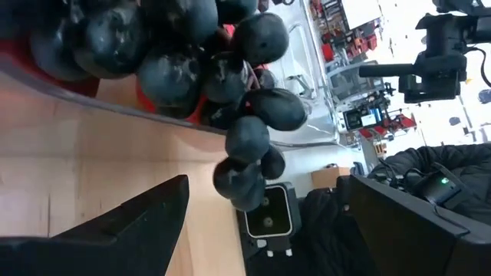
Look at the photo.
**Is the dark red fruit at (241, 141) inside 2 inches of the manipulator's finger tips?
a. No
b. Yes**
b.

